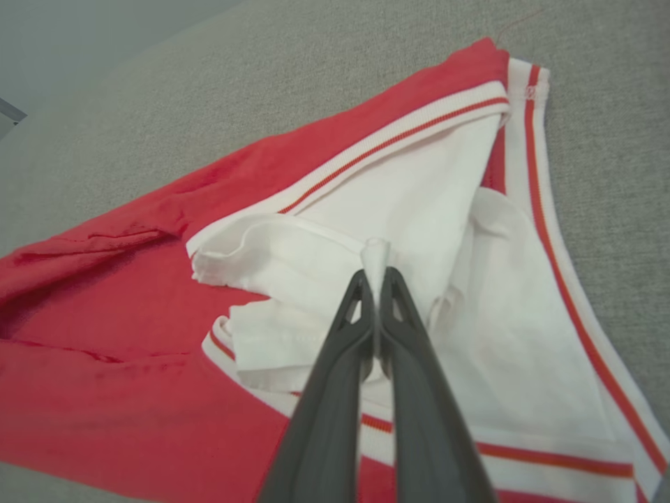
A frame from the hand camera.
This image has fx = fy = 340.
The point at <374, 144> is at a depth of 14.5cm.
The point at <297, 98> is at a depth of 21.3cm.
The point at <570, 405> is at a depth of 9.3cm.
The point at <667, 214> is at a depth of 10.6cm.
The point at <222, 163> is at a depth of 19.4cm.
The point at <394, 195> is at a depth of 13.4cm.
